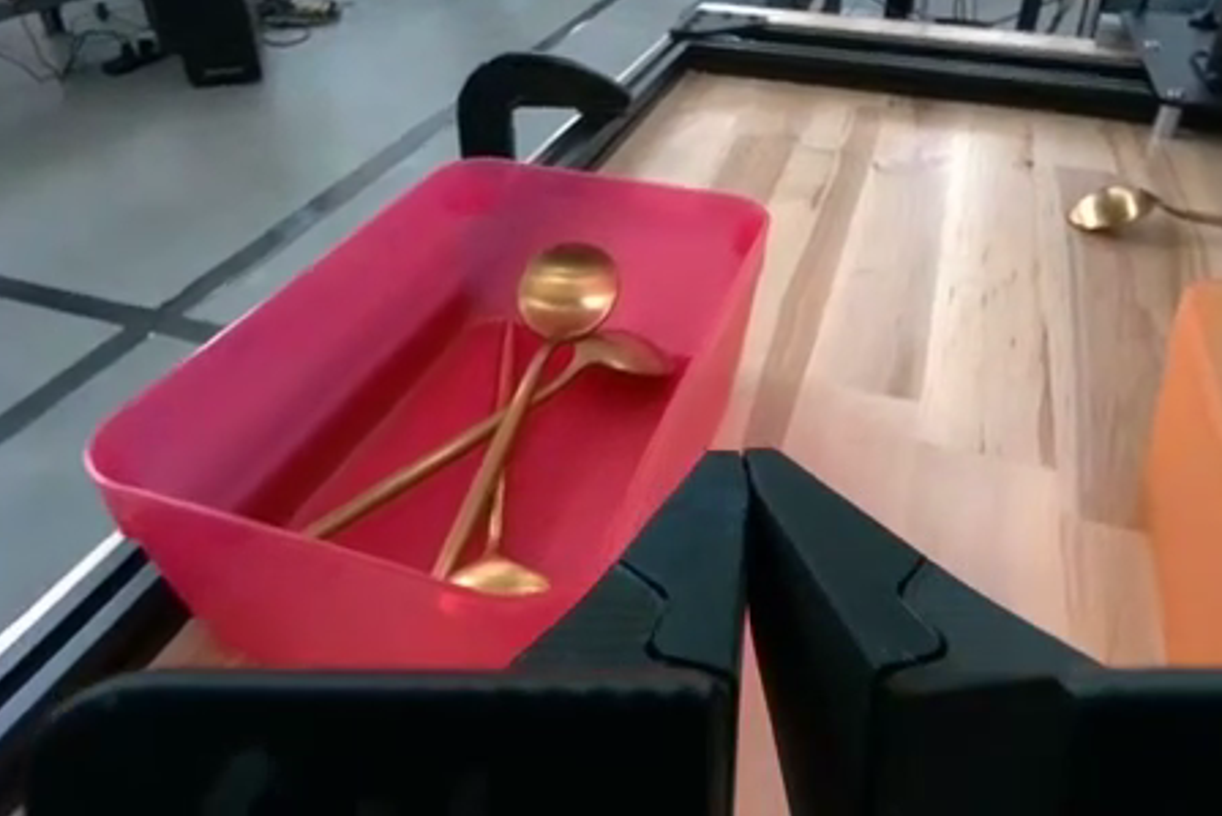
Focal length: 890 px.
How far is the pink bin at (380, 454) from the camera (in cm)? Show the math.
True size: about 20.7 cm
Edges: (199, 621), (754, 202)
Size in pixels = sqrt((754 - 199)^2 + (621 - 202)^2) = 695 px
Depth = focal length * true size / size in pixels = 890 * 20.7 / 695 = 26.5 cm
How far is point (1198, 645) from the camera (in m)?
0.209
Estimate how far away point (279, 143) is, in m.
2.688
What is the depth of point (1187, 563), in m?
0.225
